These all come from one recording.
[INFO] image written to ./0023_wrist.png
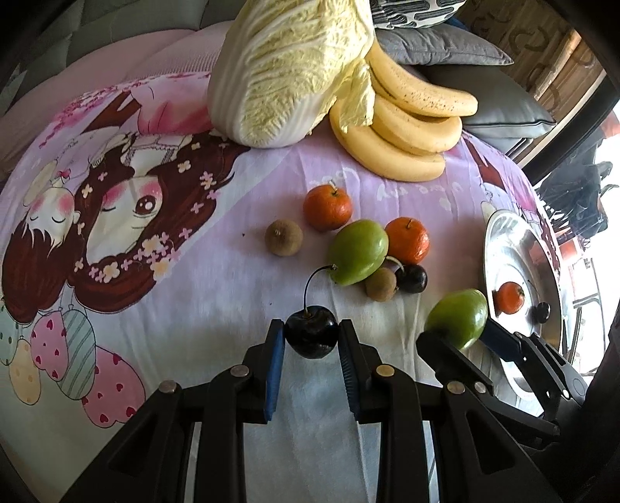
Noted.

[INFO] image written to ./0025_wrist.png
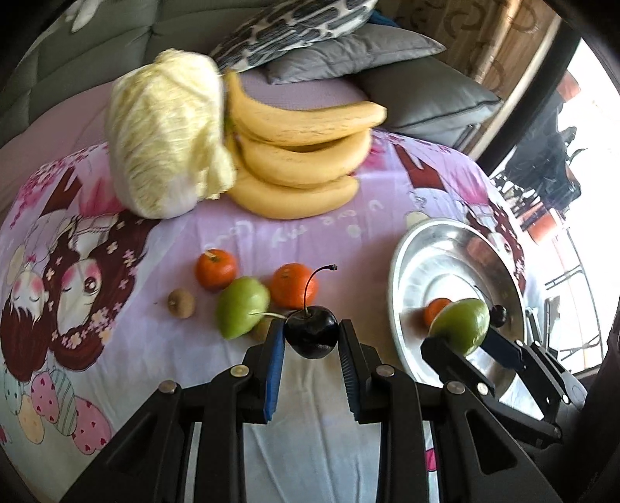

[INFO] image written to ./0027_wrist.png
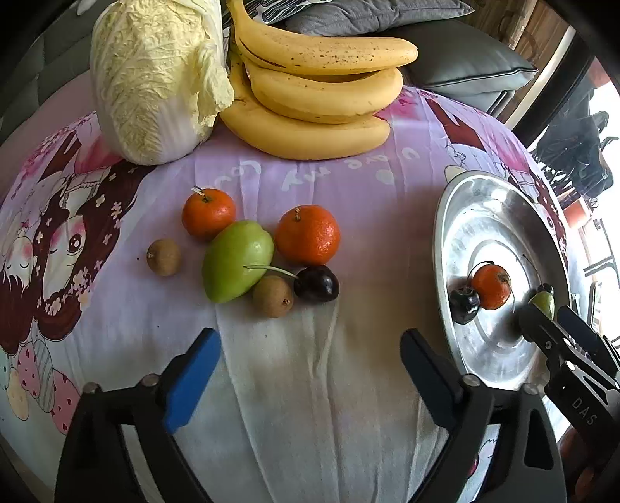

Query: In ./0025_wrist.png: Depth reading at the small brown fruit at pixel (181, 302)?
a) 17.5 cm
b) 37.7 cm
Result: a) 17.5 cm
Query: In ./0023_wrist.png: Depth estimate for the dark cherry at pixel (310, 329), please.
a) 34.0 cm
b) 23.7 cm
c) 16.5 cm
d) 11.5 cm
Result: d) 11.5 cm
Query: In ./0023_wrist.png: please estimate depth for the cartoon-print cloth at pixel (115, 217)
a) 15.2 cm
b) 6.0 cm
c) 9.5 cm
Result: a) 15.2 cm
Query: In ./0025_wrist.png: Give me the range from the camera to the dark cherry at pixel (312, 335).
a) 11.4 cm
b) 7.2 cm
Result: a) 11.4 cm
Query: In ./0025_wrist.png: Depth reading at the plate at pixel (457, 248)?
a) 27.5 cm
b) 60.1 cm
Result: a) 27.5 cm
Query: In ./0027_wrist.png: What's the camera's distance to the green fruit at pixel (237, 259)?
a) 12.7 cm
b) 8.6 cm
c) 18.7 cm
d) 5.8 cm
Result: a) 12.7 cm
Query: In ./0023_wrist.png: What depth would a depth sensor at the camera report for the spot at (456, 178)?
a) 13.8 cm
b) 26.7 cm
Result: b) 26.7 cm
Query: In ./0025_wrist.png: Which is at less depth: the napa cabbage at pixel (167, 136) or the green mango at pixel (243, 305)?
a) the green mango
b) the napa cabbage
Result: b) the napa cabbage
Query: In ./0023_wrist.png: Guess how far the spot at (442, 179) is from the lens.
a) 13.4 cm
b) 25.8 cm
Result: b) 25.8 cm
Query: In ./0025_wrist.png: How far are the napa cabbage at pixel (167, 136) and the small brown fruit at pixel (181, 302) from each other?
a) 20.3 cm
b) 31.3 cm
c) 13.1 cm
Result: c) 13.1 cm
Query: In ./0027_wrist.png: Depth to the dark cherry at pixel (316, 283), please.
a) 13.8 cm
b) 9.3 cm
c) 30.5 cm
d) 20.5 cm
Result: a) 13.8 cm
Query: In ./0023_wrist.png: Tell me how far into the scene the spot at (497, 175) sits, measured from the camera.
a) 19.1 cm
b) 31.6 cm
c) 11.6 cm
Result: b) 31.6 cm
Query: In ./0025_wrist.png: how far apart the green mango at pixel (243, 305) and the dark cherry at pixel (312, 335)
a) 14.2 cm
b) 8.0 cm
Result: b) 8.0 cm
